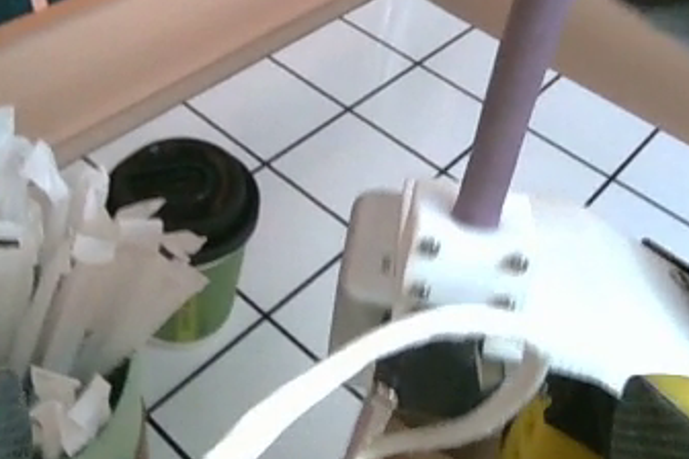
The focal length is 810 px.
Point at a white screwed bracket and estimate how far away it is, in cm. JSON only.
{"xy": [448, 261], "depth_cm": 13.4}
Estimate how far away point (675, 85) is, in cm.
75.6
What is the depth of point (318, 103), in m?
0.70
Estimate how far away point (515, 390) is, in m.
0.14
